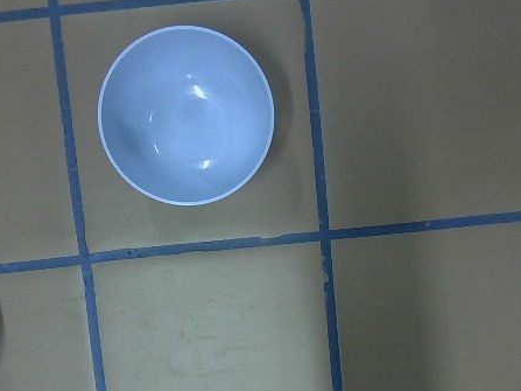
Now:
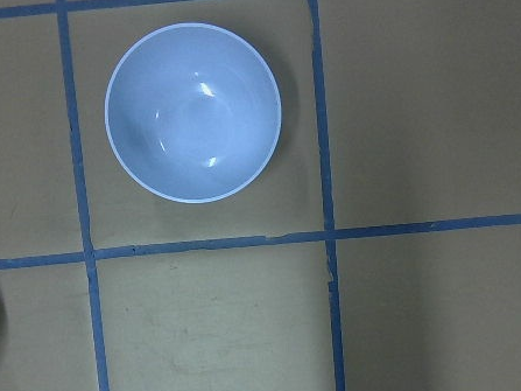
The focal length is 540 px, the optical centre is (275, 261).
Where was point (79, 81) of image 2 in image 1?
[73, 85]
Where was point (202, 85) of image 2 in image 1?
[195, 88]
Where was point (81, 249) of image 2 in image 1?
[76, 252]
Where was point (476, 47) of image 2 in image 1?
[468, 46]
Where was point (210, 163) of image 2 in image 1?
[204, 166]
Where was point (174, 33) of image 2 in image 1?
[166, 36]
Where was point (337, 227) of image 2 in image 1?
[331, 227]
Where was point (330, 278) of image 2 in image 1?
[325, 278]
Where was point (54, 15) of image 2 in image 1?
[46, 20]
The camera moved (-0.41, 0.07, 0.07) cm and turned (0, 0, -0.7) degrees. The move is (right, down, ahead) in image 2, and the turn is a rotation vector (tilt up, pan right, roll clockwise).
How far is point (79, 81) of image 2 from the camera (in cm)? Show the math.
Same point in image 1: (73, 85)
Lens distortion: small
Without the rotation = (73, 85) rotated by (0, 0, 0.7) degrees = (75, 83)
Parallax in x = 75 - 79 = -4 px, too small to triangulate
Depth ≈ 52.6 cm
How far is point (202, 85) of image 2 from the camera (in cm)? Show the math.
Same point in image 1: (195, 88)
Lens distortion: small
Without the rotation = (195, 88) rotated by (0, 0, 0.7) degrees = (197, 87)
Parallax in x = 197 - 202 = -5 px, too small to triangulate
Depth ≈ 50.6 cm
